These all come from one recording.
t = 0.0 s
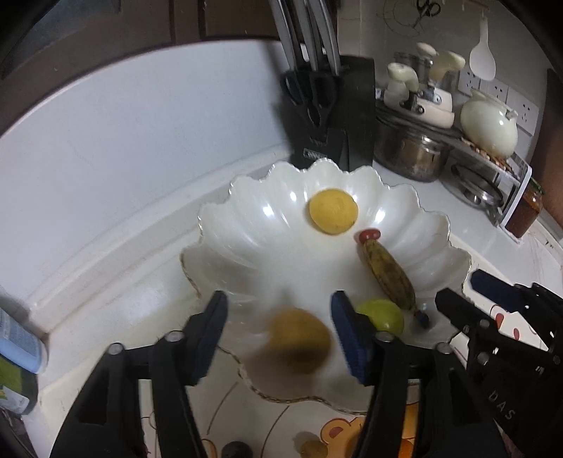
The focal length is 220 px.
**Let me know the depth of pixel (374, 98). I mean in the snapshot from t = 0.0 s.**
26.6 cm.

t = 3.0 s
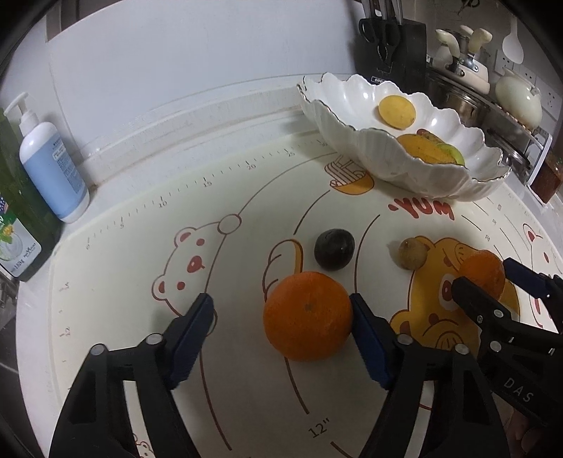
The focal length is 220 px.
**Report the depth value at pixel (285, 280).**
10.8 cm.

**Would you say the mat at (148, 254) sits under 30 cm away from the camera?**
Yep.

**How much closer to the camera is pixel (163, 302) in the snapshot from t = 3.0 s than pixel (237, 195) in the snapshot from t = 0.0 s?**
11.8 cm.

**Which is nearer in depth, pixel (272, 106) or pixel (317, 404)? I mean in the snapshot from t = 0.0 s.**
Pixel (317, 404).

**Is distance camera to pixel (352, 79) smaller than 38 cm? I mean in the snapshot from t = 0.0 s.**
Yep.

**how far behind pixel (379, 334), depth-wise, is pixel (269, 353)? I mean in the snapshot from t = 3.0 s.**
3.6 cm.

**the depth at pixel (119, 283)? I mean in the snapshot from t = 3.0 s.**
13.7 cm.

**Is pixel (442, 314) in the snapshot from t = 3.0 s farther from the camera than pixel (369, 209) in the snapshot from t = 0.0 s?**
Nope.

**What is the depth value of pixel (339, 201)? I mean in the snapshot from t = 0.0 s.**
24.1 cm.

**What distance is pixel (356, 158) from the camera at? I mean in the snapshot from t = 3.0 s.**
18.3 cm.

